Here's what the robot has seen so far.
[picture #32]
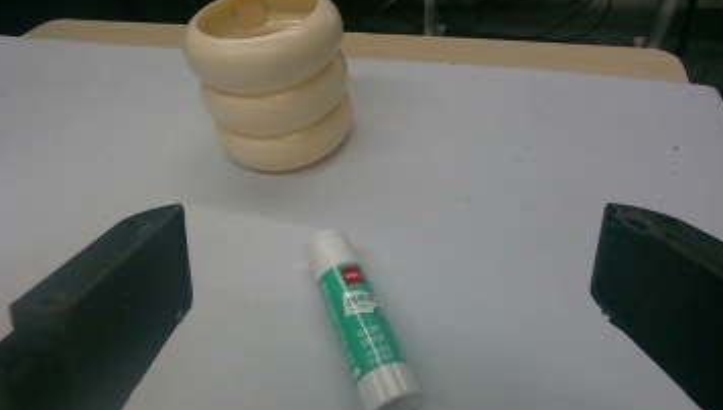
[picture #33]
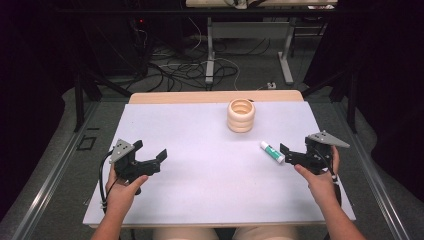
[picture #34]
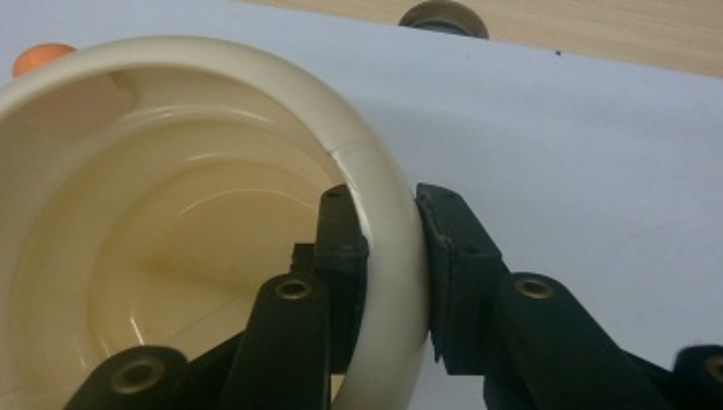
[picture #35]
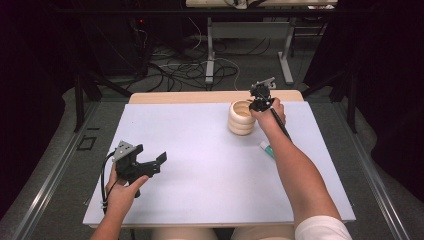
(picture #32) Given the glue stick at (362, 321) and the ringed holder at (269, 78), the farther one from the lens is the ringed holder.
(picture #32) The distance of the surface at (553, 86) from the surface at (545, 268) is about 180 millimetres.
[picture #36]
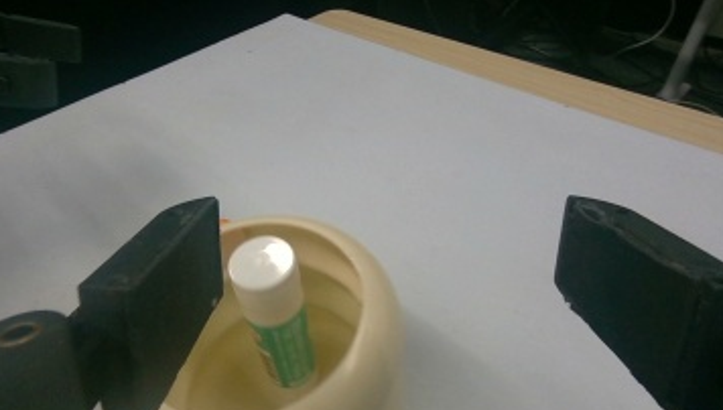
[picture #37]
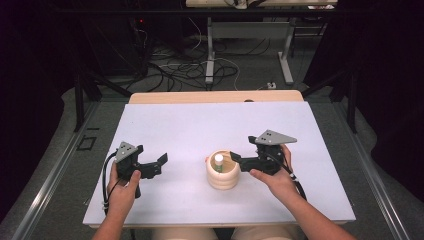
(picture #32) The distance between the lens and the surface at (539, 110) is 336 millimetres.
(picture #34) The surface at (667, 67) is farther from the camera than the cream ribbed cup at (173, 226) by 76 millimetres.
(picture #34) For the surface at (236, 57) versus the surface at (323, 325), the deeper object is the surface at (236, 57).
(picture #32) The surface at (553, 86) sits 353 millimetres from the camera.
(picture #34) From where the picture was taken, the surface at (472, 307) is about 74 millimetres away.
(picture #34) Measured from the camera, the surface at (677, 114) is 196 millimetres away.
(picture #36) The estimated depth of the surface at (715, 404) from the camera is 67 millimetres.
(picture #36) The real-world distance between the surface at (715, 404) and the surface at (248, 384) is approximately 206 millimetres.
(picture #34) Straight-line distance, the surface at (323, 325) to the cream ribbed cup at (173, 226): 107 millimetres.
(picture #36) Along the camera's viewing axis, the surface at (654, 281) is 71 millimetres out.
